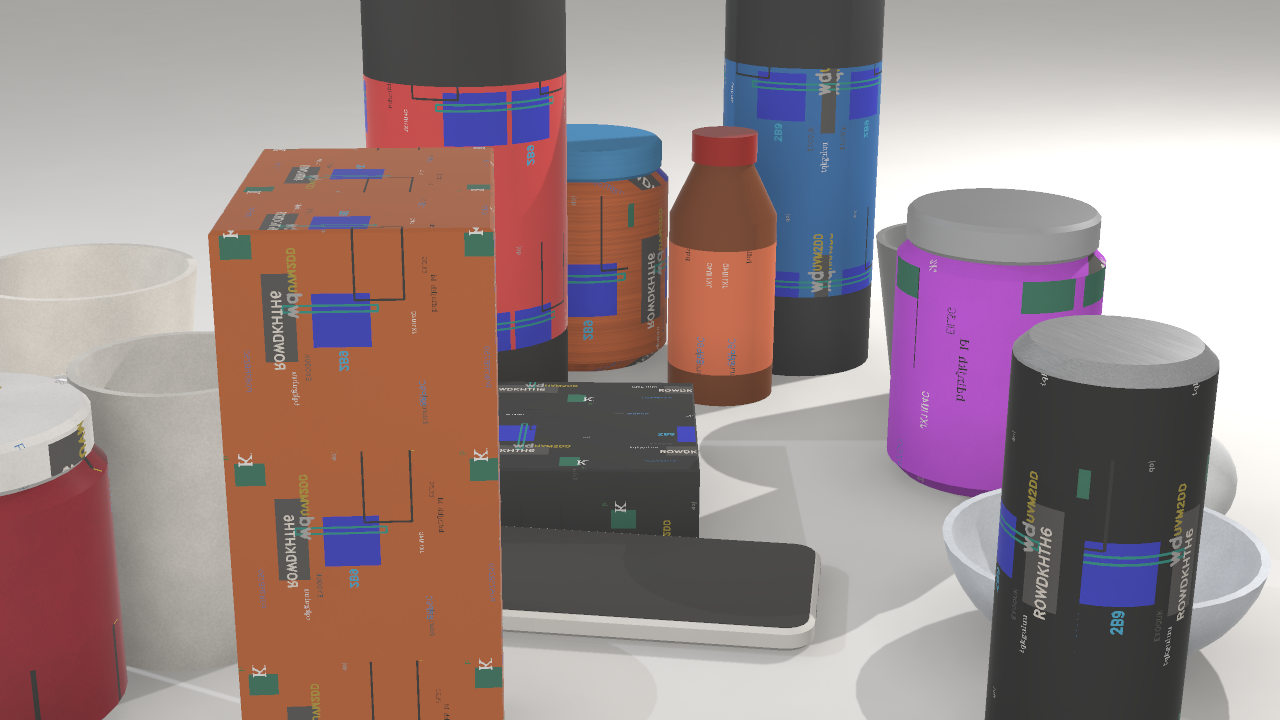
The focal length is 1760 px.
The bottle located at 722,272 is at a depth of 798 mm.
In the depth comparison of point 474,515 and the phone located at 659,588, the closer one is point 474,515.
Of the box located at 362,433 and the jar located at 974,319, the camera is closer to the box.
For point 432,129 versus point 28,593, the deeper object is point 432,129.
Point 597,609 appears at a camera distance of 594 mm.
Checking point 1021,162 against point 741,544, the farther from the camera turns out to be point 1021,162.
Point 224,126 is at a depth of 1500 mm.
